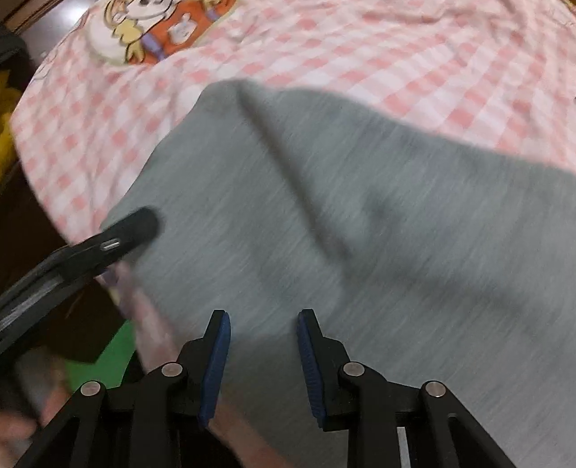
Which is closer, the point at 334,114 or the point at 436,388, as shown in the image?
the point at 436,388

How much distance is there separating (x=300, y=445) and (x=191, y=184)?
6.04 inches

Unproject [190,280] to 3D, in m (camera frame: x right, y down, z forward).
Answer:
(-0.052, 0.025, 0.140)

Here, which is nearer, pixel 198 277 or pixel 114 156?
pixel 198 277

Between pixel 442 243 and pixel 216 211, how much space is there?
4.43 inches

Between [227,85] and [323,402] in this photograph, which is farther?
[227,85]

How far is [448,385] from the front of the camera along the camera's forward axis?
0.285ft

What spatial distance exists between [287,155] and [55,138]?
32.6 cm

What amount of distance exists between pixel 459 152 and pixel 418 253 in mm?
55

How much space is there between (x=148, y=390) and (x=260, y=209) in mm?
97

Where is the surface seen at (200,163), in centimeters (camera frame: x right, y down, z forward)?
(-5.2, -4.3, 15.7)

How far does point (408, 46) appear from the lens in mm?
193

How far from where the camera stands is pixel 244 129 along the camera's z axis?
149 millimetres

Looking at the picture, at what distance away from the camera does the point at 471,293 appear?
0.090 m

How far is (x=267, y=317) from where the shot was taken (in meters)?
0.123

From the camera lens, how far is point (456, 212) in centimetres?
10.4

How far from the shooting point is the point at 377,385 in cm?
6.9

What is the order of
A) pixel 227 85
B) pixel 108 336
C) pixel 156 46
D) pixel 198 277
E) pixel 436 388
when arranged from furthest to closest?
1. pixel 108 336
2. pixel 156 46
3. pixel 227 85
4. pixel 198 277
5. pixel 436 388

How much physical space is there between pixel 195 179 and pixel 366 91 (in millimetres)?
118

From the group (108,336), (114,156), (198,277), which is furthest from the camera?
(108,336)

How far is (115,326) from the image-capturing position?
0.666 meters

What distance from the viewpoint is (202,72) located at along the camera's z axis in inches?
7.72

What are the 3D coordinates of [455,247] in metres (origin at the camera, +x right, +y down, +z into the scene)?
(0.069, 0.005, 0.098)
